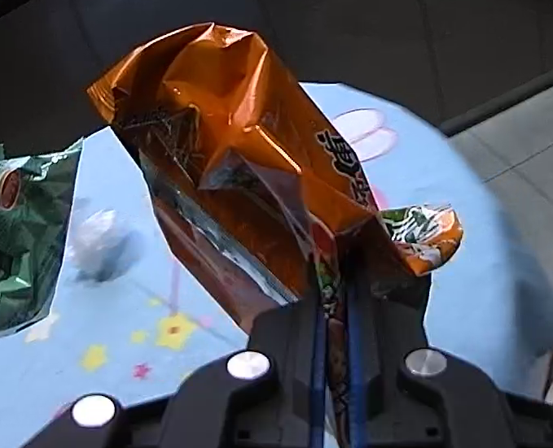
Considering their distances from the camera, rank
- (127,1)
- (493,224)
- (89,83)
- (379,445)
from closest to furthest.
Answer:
(379,445)
(493,224)
(127,1)
(89,83)

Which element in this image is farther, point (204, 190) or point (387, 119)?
point (387, 119)

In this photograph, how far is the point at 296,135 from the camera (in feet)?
0.362

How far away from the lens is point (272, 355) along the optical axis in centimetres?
8.9

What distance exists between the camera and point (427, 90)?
44.23 inches

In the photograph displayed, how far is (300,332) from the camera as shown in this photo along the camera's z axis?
0.309 feet

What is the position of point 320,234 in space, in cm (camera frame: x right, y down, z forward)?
(0.9, 0.2, 10.2)

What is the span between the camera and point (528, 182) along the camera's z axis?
1.029 meters

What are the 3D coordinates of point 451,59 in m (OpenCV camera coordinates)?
(0.413, -0.384, 1.086)

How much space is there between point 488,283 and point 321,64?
832mm

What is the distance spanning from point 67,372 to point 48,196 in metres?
0.180

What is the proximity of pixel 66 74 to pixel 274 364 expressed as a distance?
0.955 metres

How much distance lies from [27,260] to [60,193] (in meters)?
0.034

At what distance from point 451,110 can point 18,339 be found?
43.54 inches

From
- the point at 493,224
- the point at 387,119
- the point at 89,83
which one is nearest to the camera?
the point at 493,224

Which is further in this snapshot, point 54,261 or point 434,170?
point 434,170

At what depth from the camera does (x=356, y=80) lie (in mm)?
1056

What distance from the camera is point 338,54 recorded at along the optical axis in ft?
3.301

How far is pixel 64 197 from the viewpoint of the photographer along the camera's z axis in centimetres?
21.3

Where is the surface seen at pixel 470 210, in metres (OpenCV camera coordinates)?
(0.126, -0.006, 0.310)

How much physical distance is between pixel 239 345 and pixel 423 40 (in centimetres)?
94.6

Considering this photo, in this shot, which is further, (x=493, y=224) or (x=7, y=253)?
(x=493, y=224)

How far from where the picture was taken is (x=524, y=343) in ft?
0.823
